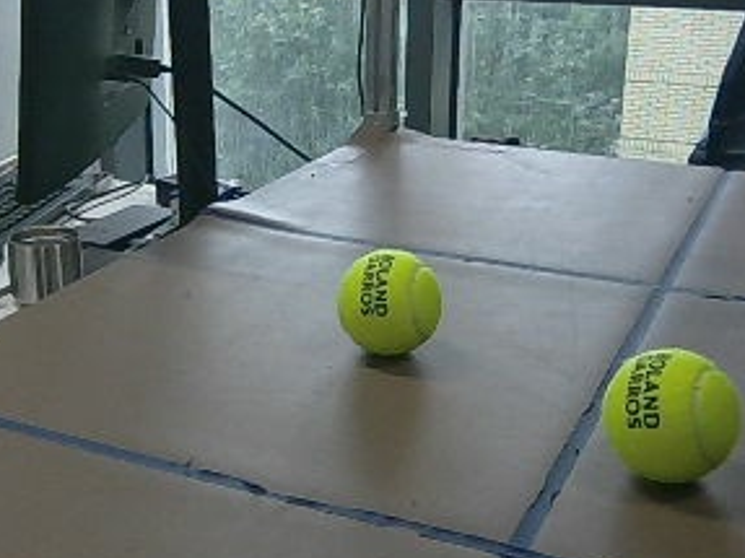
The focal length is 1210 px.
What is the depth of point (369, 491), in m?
0.619
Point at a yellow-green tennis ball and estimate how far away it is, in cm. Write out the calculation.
Position in the image: (671, 413)
Edges: (603, 415), (741, 415)
Size in pixels = 741 - 603 = 138 px
True size ≈ 6.8 cm
Depth = focal length · true size / size in pixels = 1210 · 6.8 / 138 = 59.6 cm
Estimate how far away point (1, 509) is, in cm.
59.8
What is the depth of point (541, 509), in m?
0.604
